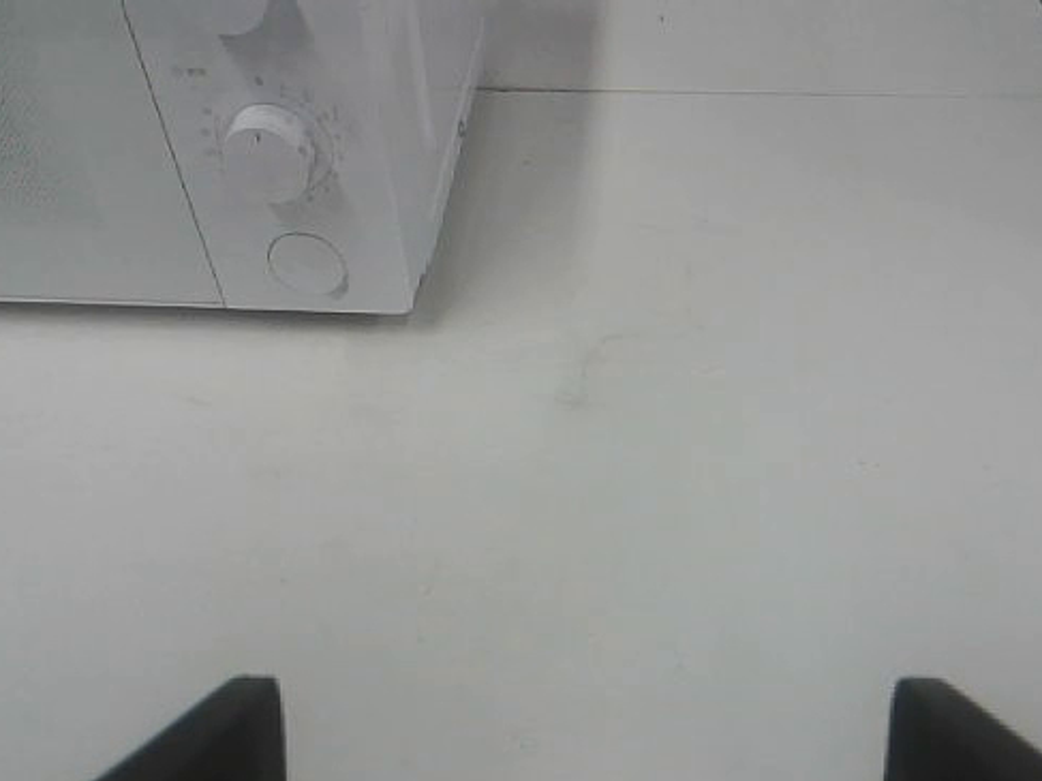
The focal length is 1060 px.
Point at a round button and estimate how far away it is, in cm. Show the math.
Location: (304, 262)
Opposite edges: (270, 264), (343, 264)
Size in the image = 343 - 270 = 73 px
Actual size ≈ 3.5 cm
Depth = focal length × actual size / size in the image = 1060 × 3.5 / 73 = 50.8 cm
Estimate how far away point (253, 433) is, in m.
0.498
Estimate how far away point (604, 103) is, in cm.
69.3
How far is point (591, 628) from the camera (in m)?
0.423
